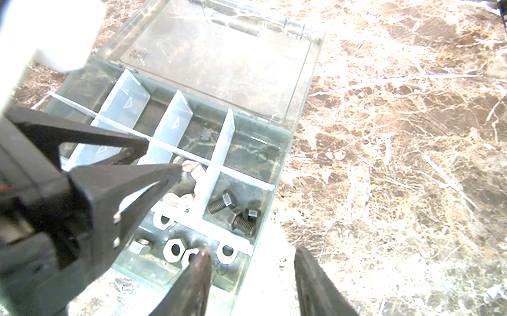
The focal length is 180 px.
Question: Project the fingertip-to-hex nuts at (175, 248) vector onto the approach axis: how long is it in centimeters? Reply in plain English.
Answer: Counting only the direction the gripper points, the hex nuts at (175, 248) are ahead of the jaw tips by 8.8 centimetres.

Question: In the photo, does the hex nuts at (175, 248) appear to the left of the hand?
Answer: Yes.

